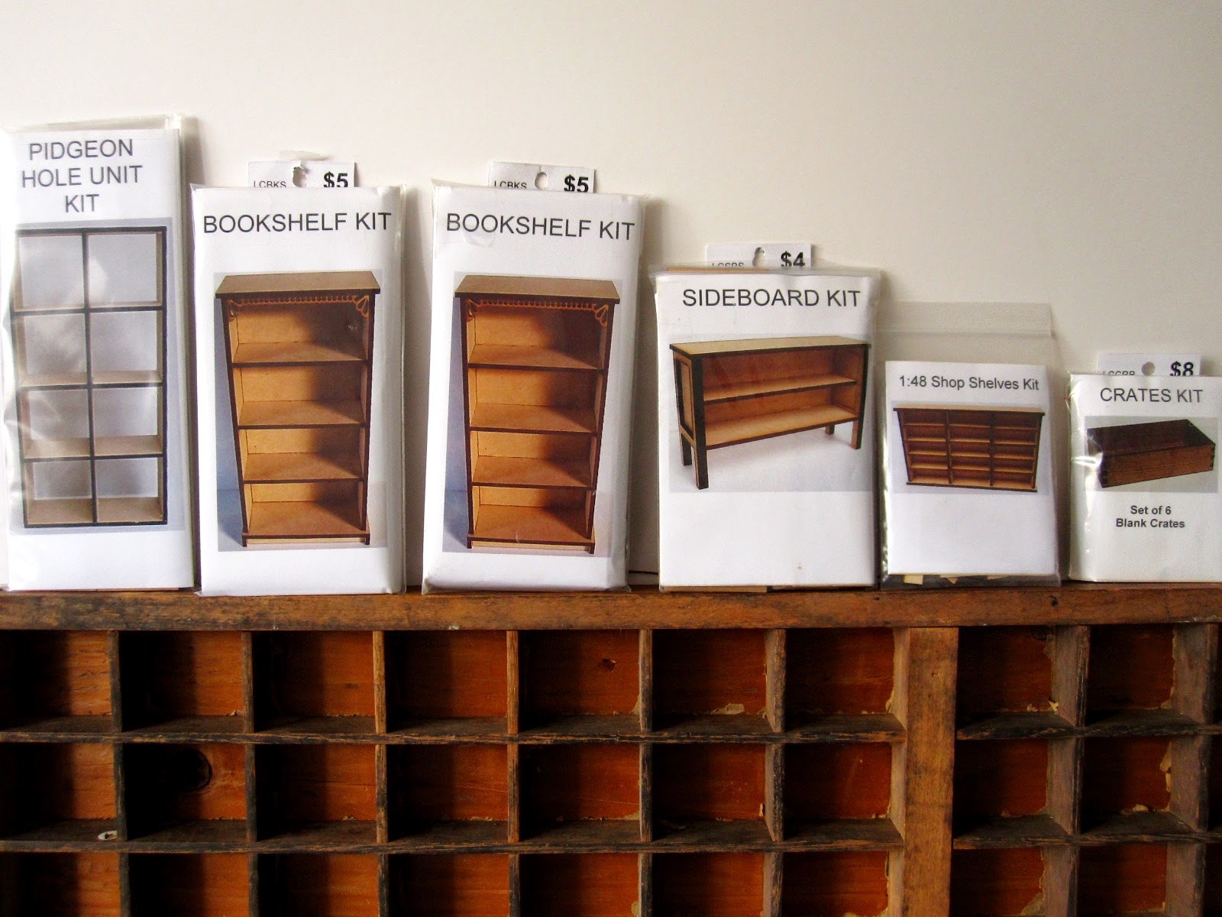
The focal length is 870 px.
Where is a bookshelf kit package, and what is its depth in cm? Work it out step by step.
Location: (531, 388)
Opposite edges: (519, 586), (538, 193)
Span in pixels = sqrt((538 - 519)**2 + (586 - 193)**2) = 393 px
Real span ~ 11.2 cm
Depth = focal length * real span / span in pixels = 870 * 11.2 / 393 = 24.8 cm
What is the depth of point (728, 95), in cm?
25.4
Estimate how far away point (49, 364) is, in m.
0.252
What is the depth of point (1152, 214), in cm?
26.3
